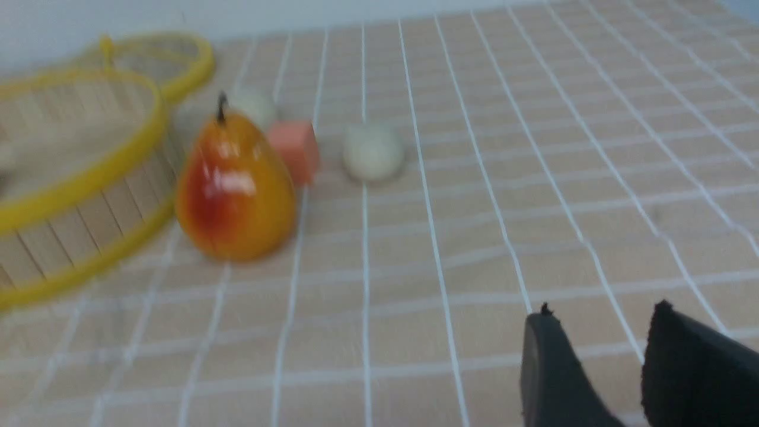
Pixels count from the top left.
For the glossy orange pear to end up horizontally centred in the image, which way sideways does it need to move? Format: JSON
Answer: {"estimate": "right"}
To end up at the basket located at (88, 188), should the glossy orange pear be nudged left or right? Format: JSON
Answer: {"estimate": "left"}
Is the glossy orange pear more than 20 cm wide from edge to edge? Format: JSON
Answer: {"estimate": false}
